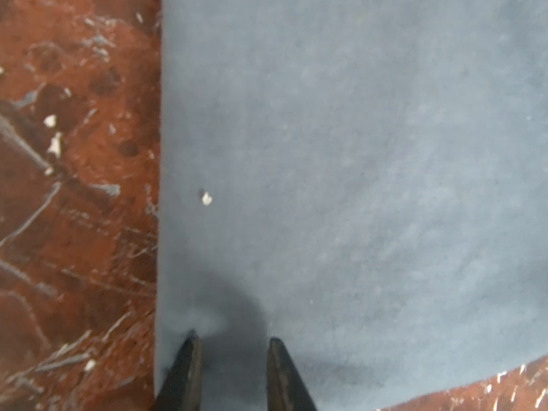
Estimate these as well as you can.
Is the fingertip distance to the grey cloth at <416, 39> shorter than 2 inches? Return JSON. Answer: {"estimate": false}
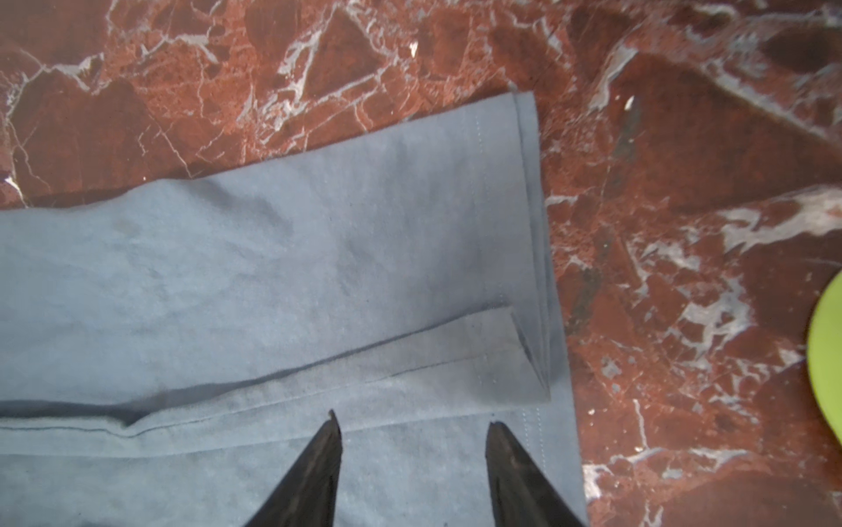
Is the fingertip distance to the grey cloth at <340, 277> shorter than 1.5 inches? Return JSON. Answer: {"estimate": false}
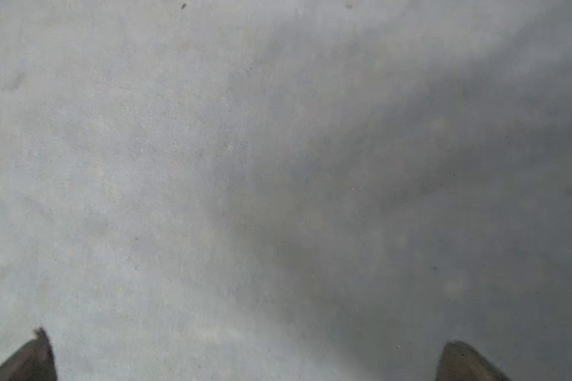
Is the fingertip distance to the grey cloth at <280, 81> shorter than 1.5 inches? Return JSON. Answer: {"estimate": false}
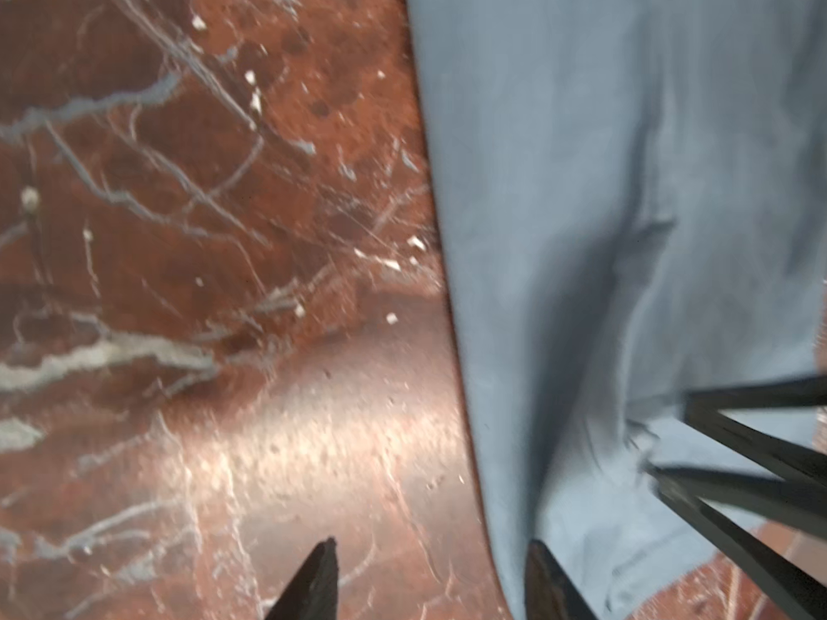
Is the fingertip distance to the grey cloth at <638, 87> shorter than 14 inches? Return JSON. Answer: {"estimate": true}
